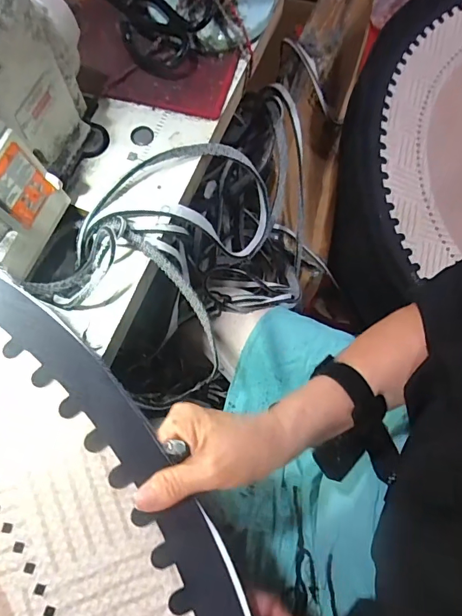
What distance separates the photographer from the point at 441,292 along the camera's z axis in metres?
0.372

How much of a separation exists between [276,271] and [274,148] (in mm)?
205

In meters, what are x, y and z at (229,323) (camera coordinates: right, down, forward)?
(-0.002, 0.023, 0.611)

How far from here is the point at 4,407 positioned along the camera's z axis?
0.970ft

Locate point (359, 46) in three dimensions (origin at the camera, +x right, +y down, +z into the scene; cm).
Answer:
(31.2, -63.1, 107.8)

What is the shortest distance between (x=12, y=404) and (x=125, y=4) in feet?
1.650

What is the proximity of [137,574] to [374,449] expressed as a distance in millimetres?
274

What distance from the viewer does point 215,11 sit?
0.520 m

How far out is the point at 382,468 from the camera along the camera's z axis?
1.394 feet

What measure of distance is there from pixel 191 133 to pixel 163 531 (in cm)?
41.7

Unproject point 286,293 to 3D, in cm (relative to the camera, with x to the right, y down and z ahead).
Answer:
(8.7, -2.2, 68.3)

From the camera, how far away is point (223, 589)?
281 millimetres

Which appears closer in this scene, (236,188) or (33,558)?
(33,558)

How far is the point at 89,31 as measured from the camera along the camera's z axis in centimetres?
54.5

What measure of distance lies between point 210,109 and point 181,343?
421 mm

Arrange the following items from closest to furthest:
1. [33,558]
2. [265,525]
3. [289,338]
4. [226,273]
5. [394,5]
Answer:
[33,558] → [265,525] → [289,338] → [226,273] → [394,5]

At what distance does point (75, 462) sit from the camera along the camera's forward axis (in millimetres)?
291

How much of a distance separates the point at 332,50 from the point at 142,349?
720mm

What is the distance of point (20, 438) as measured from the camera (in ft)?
0.954

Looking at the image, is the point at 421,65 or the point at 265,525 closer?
the point at 265,525

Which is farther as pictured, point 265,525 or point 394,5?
point 394,5

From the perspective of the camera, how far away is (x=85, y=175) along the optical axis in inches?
19.08

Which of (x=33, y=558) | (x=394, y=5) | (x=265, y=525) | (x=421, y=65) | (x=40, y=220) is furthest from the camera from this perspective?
(x=394, y=5)
